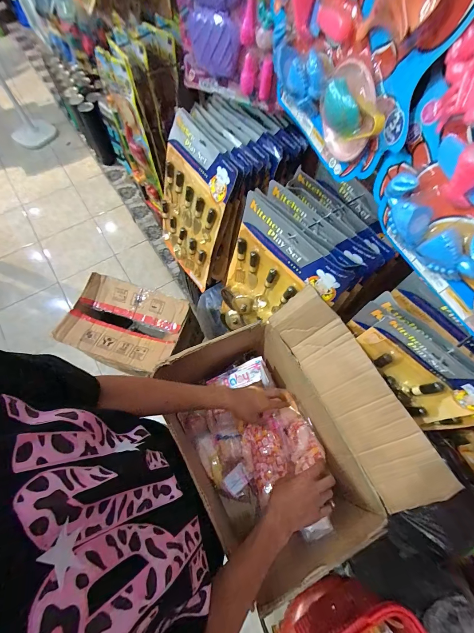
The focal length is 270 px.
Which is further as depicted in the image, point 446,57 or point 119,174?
point 119,174

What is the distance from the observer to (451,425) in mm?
528

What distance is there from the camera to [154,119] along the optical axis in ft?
3.225

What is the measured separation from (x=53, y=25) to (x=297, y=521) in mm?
2032

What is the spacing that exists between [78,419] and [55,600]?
151mm

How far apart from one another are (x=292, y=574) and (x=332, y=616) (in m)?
0.367

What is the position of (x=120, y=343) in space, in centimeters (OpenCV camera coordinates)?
(-45.1, 10.4, 105.6)

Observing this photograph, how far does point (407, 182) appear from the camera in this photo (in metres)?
0.259

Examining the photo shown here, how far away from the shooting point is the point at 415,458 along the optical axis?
19.31 inches

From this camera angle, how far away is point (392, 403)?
505mm

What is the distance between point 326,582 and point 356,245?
0.936m

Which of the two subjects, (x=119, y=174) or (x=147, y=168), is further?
(x=119, y=174)

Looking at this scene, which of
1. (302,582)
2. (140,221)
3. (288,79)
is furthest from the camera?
(140,221)

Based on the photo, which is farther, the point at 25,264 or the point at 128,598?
the point at 25,264

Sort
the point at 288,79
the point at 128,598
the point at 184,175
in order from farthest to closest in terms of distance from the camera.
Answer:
the point at 184,175 > the point at 288,79 > the point at 128,598

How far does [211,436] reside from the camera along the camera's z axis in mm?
784

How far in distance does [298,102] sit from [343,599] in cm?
108.8

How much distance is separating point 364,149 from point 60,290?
211.2 centimetres

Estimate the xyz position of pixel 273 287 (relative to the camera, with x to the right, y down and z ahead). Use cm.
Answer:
(8.8, -7.0, 66.9)

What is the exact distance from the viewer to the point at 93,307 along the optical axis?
3.694 feet

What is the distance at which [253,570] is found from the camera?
43.7 cm

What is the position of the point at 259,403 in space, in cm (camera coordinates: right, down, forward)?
(4.7, 18.5, 58.0)

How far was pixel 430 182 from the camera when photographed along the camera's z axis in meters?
0.250
